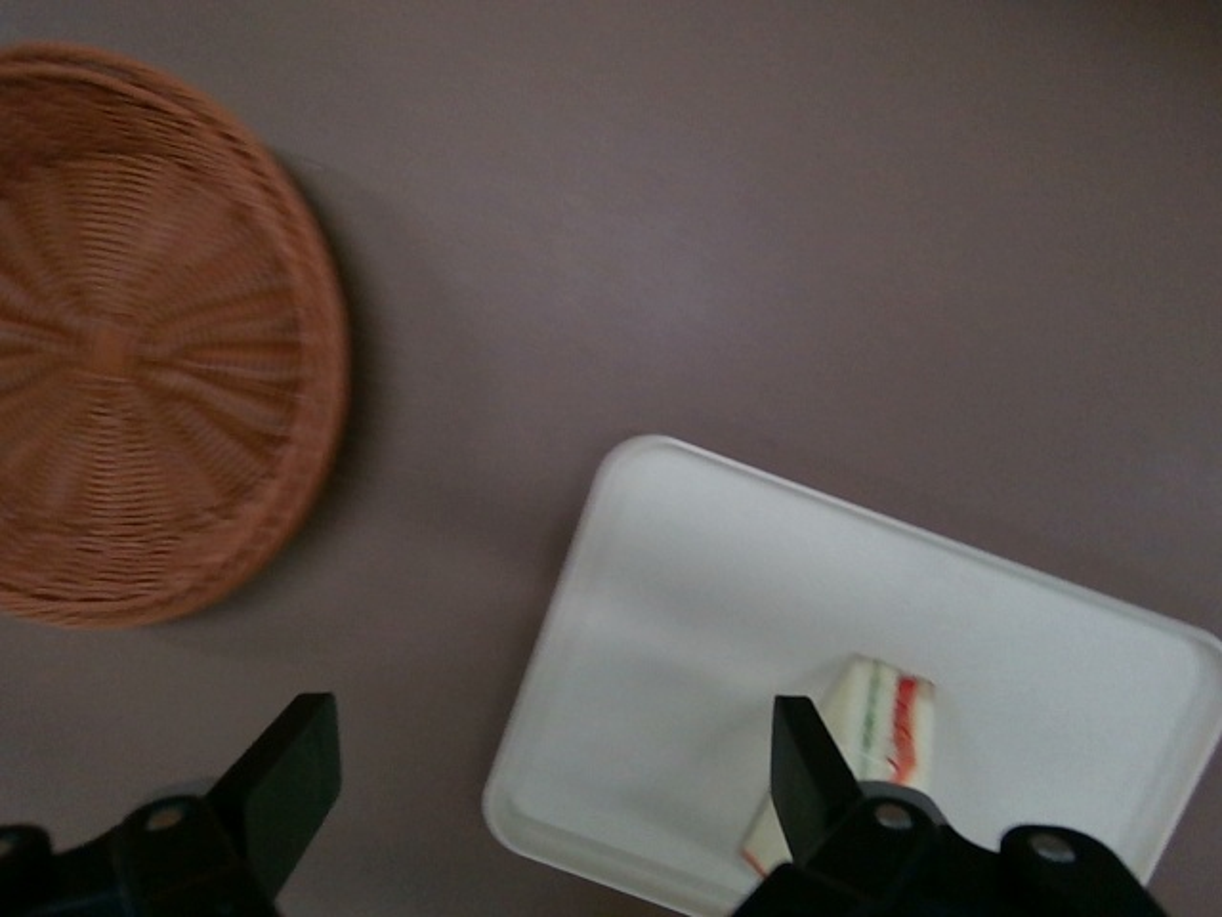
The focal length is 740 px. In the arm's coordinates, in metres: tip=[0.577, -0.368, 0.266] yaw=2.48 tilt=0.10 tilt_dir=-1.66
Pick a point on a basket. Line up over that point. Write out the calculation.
Basket: pixel (176, 335)
Spot straight below the gripper: (616, 521)
Error right in the image ≈ -0.244 m
Error up in the image ≈ 0.109 m
Image right, in the arm's axes = (cos(yaw), sin(yaw)) = (cos(2.48), sin(2.48)) = (-0.789, 0.614)
Image up, in the arm's axes = (-sin(yaw), cos(yaw)) = (-0.614, -0.789)
Move = error right × image right + error up × image up = -0.244 × (-0.789, 0.614) + 0.109 × (-0.614, -0.789) = (0.126, -0.236) m
Target = tip + move = (0.577, -0.368) + (0.126, -0.236) = (0.703, -0.604) m
Length of the move = √(0.126² + (-0.236)²) = 0.268 m
Lined up already (within 0.02 m)? 0.268 ≥ 0.02, so no
